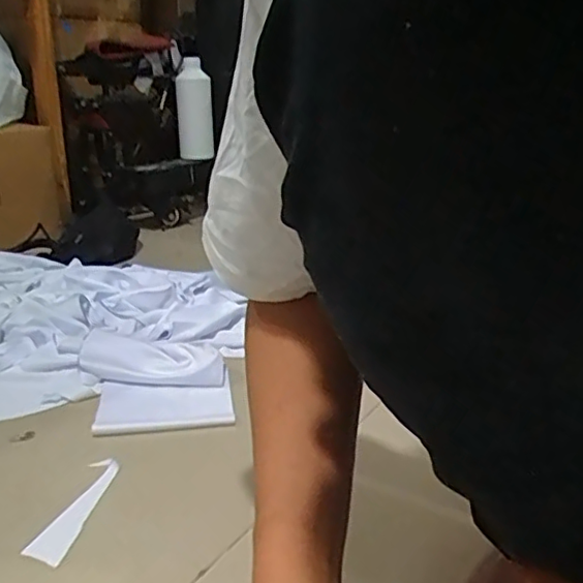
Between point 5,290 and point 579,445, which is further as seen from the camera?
point 5,290

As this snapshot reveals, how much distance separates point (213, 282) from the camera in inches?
41.58

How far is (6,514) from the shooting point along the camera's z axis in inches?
20.78

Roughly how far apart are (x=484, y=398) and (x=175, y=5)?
1.475m

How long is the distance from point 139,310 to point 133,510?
1.344ft

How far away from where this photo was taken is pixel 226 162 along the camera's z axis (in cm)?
37.2

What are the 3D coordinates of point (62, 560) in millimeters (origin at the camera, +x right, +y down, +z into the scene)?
(-178, 210, 487)

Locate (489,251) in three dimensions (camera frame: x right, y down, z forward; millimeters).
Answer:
(130, -26, 411)

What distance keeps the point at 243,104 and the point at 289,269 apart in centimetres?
10.3

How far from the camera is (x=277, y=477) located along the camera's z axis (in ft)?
1.156

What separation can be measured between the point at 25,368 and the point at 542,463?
0.602 m

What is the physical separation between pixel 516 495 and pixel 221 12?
1363mm

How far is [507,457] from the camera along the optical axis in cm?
41.9

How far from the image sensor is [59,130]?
143.7cm

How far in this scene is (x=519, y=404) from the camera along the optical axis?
42.2 centimetres

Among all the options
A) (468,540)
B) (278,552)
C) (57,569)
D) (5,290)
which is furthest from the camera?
(468,540)

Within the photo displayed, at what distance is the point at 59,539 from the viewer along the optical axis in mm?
511

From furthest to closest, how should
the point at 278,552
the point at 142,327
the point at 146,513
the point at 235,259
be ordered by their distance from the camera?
the point at 142,327 > the point at 146,513 > the point at 235,259 > the point at 278,552

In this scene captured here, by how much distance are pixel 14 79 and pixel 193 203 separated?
0.464m

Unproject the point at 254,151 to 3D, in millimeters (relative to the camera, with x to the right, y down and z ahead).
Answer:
(-20, -76, 337)

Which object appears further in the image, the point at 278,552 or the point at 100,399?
the point at 100,399

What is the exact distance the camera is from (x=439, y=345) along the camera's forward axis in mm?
409

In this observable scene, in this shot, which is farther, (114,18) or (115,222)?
(114,18)
